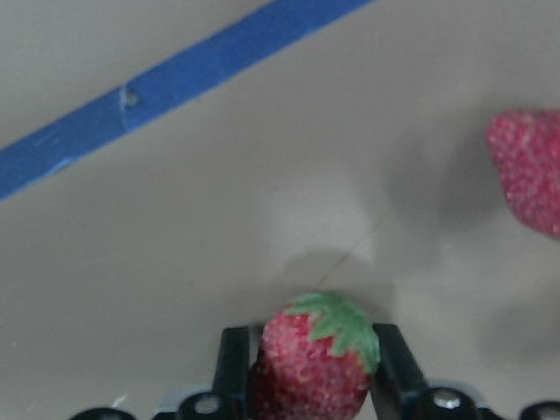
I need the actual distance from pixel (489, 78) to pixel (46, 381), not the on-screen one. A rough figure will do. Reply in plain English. Around 14 centimetres, point to point.
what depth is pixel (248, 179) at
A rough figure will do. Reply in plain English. I'd say 13 centimetres.
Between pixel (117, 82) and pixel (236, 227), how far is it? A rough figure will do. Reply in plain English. It's about 4 centimetres.
